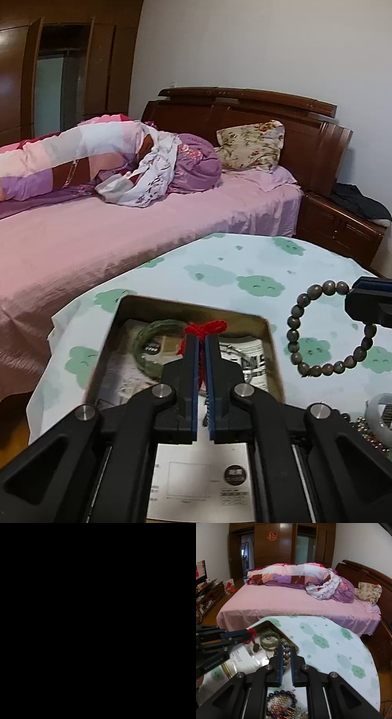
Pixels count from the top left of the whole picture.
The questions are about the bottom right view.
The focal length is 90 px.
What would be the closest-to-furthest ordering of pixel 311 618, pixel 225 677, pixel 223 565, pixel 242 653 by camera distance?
pixel 225 677, pixel 242 653, pixel 311 618, pixel 223 565

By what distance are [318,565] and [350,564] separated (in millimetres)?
1423

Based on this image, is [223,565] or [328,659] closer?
[328,659]

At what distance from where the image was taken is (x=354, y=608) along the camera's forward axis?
35.01 inches

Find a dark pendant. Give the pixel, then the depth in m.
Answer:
[256, 647], 0.254 m

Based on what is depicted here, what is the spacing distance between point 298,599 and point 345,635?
582 mm

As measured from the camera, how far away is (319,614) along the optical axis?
0.727 m

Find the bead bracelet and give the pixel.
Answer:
(286, 643)

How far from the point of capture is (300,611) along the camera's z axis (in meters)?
0.709

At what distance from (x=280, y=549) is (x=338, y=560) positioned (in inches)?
72.06

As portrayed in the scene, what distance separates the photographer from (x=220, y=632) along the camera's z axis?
0.125 metres

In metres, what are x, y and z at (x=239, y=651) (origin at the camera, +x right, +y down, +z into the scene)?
(-0.163, 0.091, 0.230)

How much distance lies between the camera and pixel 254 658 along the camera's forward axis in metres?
0.229

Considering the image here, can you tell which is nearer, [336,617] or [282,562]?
[336,617]

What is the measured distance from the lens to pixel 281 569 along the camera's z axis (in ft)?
3.216

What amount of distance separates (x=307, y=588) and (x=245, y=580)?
9.324ft

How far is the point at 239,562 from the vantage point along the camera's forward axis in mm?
2614

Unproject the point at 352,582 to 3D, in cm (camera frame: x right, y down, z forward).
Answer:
(119.7, -79.2, 147.5)

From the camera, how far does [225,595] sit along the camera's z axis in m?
1.757
